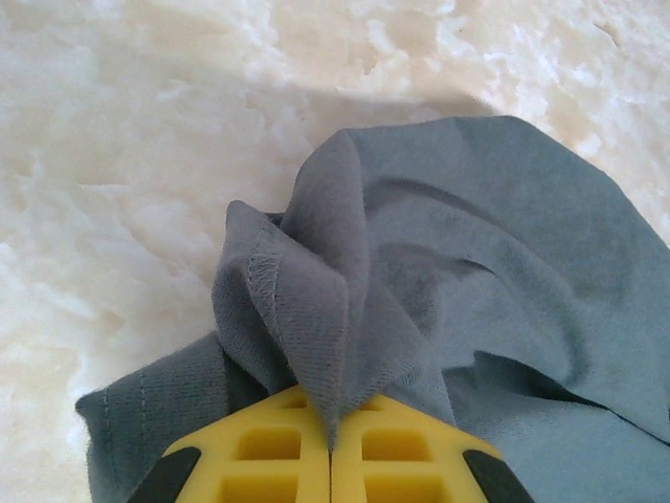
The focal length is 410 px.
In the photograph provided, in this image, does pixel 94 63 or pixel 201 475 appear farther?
pixel 94 63

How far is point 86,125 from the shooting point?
0.683ft

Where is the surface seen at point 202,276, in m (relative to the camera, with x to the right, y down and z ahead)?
(-0.065, 0.011, 0.212)

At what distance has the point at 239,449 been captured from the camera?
2.65 inches

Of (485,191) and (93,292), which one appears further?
(485,191)

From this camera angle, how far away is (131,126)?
0.214 metres

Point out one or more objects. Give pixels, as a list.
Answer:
- stitched hem [262, 283]

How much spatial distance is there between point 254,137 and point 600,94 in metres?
0.268

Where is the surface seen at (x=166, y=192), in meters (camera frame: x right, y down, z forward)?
(-0.084, -0.033, 0.214)

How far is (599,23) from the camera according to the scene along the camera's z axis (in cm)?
32.4

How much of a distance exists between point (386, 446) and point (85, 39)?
0.247 meters

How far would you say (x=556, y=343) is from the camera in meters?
0.220

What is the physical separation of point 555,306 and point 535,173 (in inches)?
3.28

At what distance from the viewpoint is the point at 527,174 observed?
250 millimetres

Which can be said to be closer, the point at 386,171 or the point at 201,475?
the point at 201,475

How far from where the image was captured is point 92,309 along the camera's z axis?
0.642 feet

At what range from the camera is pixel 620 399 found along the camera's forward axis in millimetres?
223

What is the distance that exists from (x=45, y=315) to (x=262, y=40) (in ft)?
0.618
